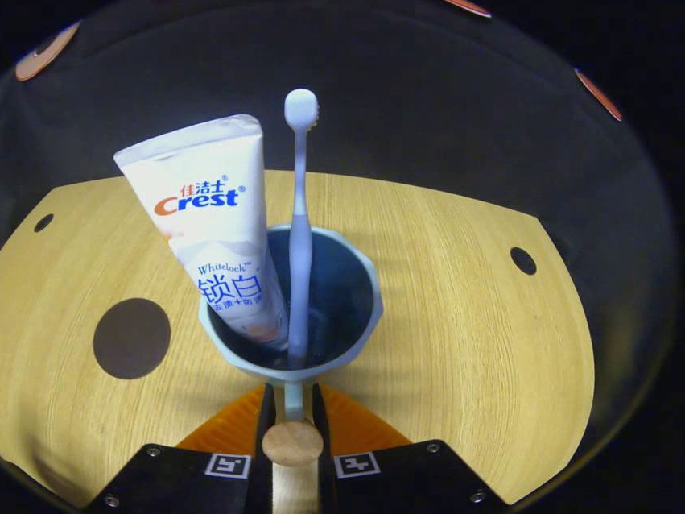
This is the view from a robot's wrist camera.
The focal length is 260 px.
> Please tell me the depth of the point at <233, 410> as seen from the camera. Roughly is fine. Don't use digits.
Nine centimetres
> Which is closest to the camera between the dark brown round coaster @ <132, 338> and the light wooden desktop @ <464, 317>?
The dark brown round coaster
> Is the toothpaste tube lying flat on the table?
No, it isn't.
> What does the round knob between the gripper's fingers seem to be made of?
It seems to be made of wood.
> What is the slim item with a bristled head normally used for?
It is normally used for brushing teeth.
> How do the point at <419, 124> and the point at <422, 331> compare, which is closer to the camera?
The point at <422, 331>
